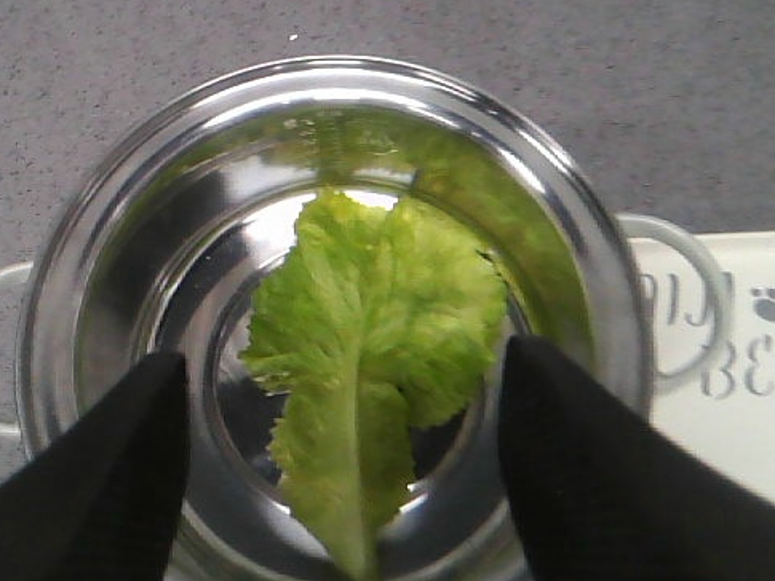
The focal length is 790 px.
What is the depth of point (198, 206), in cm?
37.3
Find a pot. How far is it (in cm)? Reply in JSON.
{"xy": [155, 259], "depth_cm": 36.4}
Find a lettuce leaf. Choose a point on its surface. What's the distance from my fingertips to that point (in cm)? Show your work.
Where the fingertips would meet: at (342, 398), depth ≈ 12.0 cm
Lettuce leaf: at (376, 323), depth ≈ 35.8 cm
Forward = object depth − fingertip depth = 35.8 − 12.0 = 23.8 cm
Right of the fingertips ≈ 1.6 cm
Down from the fingertips ≈ 2.6 cm
Distance = √(forward² + right² + down²) = √(23.8² + 1.6² + 2.6²) = 24.0 cm
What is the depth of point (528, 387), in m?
0.107
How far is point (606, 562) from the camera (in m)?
0.083
